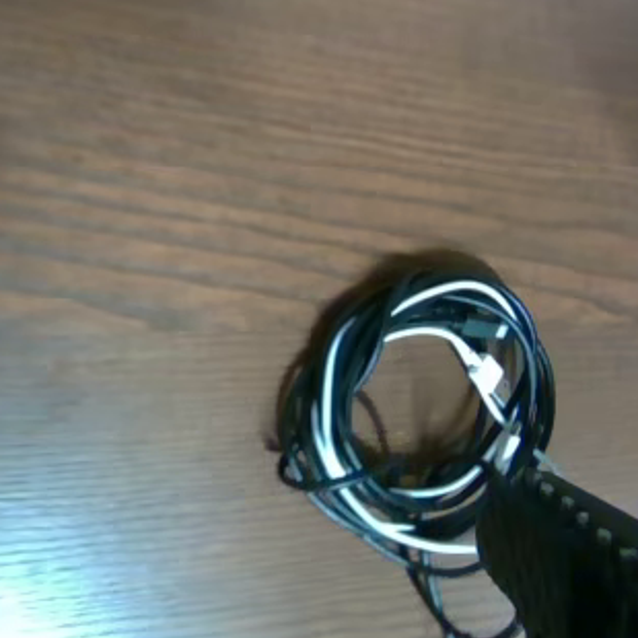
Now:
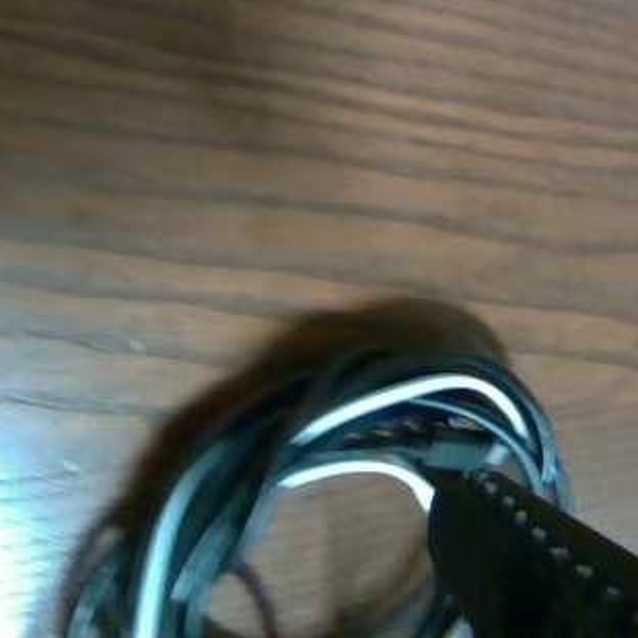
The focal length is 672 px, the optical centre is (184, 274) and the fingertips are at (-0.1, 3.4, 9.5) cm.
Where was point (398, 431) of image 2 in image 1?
[446, 314]
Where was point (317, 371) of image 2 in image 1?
[397, 282]
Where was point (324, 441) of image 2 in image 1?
[406, 312]
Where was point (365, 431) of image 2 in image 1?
[427, 310]
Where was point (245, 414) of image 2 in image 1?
[362, 304]
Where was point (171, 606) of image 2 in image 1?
[338, 393]
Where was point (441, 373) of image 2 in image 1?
[462, 280]
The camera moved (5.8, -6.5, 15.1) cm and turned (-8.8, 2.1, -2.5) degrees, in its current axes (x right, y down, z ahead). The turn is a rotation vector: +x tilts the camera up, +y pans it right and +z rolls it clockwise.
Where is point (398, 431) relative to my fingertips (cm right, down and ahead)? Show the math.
Same point in image 1: (446, 314)
Lens distortion: small
Corrected for the turn = (446, 314) rotated by (8.8, -2.1, 2.5) degrees = (419, 221)
Parallax in y = 221 − 431 = -210 px
Pixels from centre = 221 − 274 = -53 px
Depth = (focal length × move down − pixels from centre × move ahead) ÷ parallax = (672 × (-6.5) − (-53) × 15.1) ÷ (-210) = (-4368 − (-800.3)) ÷ (-210) = -3567.7 ÷ (-210) = 17.0 cm
Right of the camera = (x − centre x) × depth ÷ focal length = (398 − 184) × 17.0 ÷ 672 = 5.4 cm
Down from the camera = (y − centre y) × depth ÷ focal length = (431 − 274) × 17.0 ÷ 672 = 4.0 cm
Offset = (right, down, depth) − fingertips = (5.4, 4.0, 17.0) − (-0.1, 3.4, 9.5) = (5.5, 0.6, 7.5) cm
Would the fingertips close on that exact spot? no
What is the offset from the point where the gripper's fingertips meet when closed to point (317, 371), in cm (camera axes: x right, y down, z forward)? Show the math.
Same point in image 1: (397, 282)
Lens distortion: small
Corrected for the turn = (397, 282) rotated by (8.8, -2.1, 2.5) degrees = (374, 187)
Parallax in y = 187 − 371 = -184 px
Pixels from centre = 187 − 274 = -87 px
Depth = (focal length × move down − pixels from centre × move ahead) ÷ parallax = (672 × (-6.5) − (-87) × 15.1) ÷ (-184) = (-4368 − (-1313.7)) ÷ (-184) = -3054.3 ÷ (-184) = 16.6 cm
Right of the camera = (x − centre x) × depth ÷ focal length = (317 − 184) × 16.6 ÷ 672 = 3.3 cm
Down from the camera = (y − centre y) × depth ÷ focal length = (371 − 274) × 16.6 ÷ 672 = 2.4 cm
Offset = (right, down, depth) − fingertips = (3.3, 2.4, 16.6) − (-0.1, 3.4, 9.5) = (3.4, -1.0, 7.1) cm
Would the fingertips close on that exact spot? no
